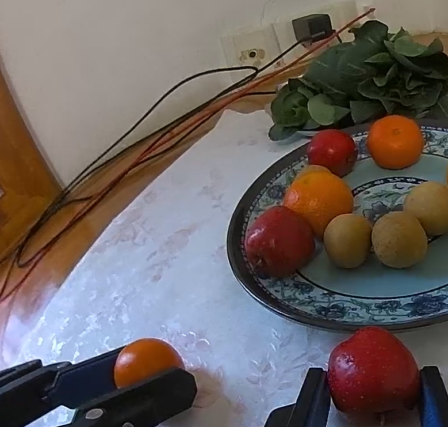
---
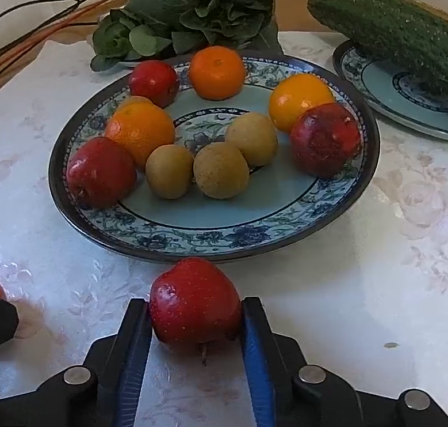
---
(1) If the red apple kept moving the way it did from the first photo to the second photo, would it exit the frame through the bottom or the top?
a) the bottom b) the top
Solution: b)
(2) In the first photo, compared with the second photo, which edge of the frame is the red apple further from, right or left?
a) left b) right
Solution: a)
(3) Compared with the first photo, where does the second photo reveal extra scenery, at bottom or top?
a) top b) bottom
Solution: b)
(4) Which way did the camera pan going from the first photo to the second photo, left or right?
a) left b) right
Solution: b)
